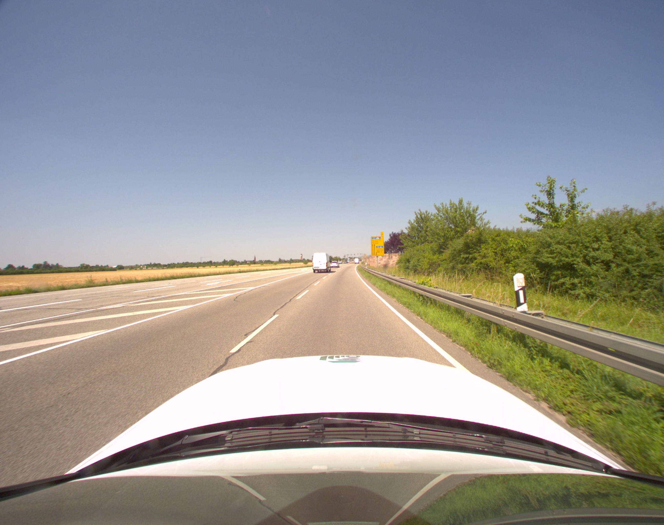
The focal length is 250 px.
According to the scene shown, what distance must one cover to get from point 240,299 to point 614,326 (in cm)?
1122

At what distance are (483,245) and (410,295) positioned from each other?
669cm

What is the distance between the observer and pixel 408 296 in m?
9.48

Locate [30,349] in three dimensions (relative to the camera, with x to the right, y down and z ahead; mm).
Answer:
(-5505, 1557, 4463)

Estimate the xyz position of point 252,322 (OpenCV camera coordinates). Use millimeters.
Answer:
(-2174, 1559, 6398)

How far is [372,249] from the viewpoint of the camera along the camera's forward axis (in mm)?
37103

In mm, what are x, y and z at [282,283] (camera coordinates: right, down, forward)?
(-3865, 1570, 17799)

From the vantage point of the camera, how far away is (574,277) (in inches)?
294

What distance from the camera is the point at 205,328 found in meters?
5.77

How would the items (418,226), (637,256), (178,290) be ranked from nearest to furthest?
(637,256)
(178,290)
(418,226)

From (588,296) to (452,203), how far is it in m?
14.7

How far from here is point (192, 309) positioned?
8.16 meters

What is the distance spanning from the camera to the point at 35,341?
193 inches

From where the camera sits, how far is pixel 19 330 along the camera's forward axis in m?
5.66

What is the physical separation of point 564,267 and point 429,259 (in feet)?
37.0

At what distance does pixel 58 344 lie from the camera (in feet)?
15.3

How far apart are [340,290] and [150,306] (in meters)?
7.97

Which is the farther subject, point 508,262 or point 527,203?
point 508,262

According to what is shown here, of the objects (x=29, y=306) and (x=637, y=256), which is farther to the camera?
(x=29, y=306)

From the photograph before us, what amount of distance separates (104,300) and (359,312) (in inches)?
426

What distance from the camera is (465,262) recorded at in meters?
14.0

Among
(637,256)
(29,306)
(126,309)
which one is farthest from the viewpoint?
(29,306)

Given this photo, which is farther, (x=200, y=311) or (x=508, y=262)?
(x=508, y=262)
